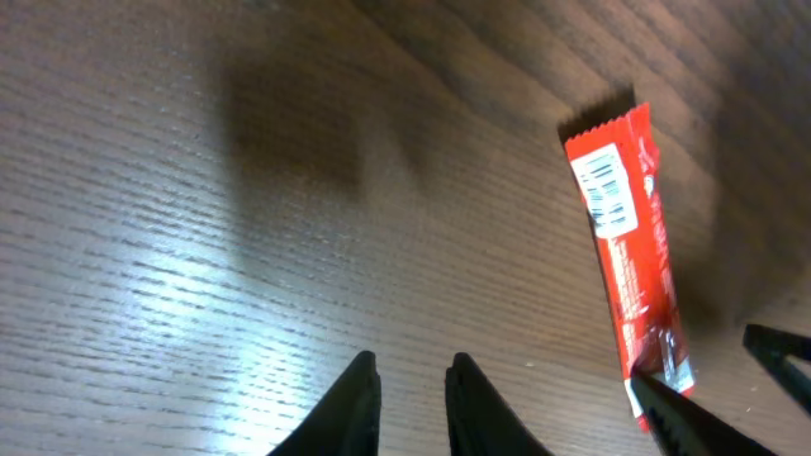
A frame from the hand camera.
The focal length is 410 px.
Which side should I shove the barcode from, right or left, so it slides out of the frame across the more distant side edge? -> right
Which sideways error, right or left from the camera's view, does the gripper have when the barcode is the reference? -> left
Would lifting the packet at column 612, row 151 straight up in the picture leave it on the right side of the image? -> yes
